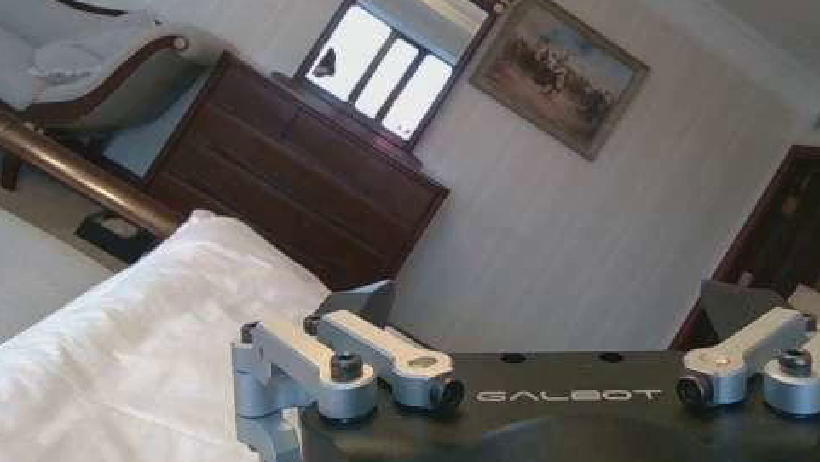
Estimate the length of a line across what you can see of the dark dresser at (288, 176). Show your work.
True size ~ 111.7 cm
Edges: (183, 122), (415, 242)
Size in the image = sqrt((415 - 183)**2 + (242 - 122)**2) = 261 px
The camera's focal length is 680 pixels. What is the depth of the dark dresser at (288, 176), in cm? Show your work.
Distance from the camera = focal length * true size / size in the image = 680 * 111.7 / 261 = 291.0 cm
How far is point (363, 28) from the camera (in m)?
3.370
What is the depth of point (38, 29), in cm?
298.8
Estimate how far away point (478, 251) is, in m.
3.535
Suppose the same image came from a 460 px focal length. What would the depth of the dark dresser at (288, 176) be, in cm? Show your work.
Distance from the camera = focal length * true size / size in the image = 460 * 111.7 / 261 = 196.9 cm
